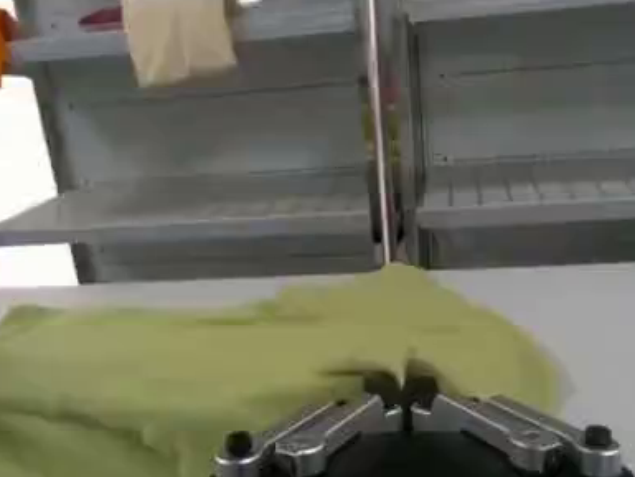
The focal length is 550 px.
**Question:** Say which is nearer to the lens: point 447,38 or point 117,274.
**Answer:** Point 447,38.

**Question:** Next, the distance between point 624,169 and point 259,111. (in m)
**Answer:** 0.88 m.

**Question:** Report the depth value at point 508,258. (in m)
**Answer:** 1.37 m.

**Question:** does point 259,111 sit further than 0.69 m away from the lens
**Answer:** Yes.

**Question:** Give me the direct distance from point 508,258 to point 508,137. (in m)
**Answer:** 0.30 m.

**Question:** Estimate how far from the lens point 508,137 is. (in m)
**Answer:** 1.30 m.

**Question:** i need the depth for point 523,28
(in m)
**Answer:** 1.22 m.

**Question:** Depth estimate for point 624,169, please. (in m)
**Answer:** 1.13 m.

